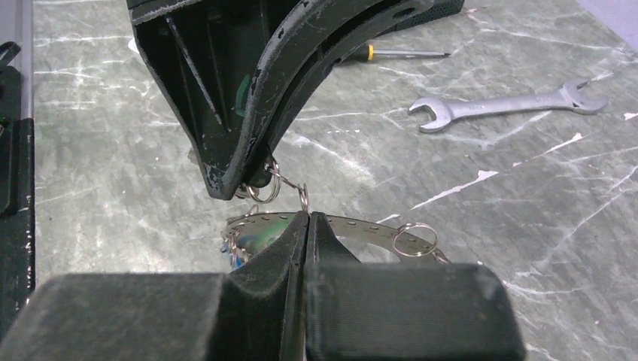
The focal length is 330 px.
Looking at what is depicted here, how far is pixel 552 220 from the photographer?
0.305 meters

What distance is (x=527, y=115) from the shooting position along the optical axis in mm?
362

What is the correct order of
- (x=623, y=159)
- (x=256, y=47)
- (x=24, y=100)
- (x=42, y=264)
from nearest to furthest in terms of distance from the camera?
(x=256, y=47) < (x=42, y=264) < (x=623, y=159) < (x=24, y=100)

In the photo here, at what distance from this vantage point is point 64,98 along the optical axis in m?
0.371

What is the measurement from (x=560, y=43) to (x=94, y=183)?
568 millimetres

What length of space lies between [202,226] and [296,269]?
244mm

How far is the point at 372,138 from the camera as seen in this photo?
0.346 m

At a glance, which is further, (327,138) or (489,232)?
(327,138)

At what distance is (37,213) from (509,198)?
1.482 feet

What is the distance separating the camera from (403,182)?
1.058 ft

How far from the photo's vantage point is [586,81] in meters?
0.377

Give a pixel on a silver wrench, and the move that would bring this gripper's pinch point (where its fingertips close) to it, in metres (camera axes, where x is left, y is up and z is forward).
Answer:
(504, 105), offset (-0.205, 0.100, 0.211)

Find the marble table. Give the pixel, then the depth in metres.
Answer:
(527, 195), 0.316 metres

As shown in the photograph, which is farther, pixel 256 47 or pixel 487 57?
pixel 487 57

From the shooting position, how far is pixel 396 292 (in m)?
0.032

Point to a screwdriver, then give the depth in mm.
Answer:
[391, 52], 398 mm

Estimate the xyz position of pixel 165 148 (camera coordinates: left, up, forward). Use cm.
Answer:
(16.6, 3.2, 34.0)

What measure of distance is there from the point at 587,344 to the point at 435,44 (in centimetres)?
34.7

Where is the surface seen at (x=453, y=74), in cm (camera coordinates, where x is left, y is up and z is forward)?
(-15.4, 12.5, 38.9)

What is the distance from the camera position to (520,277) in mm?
280
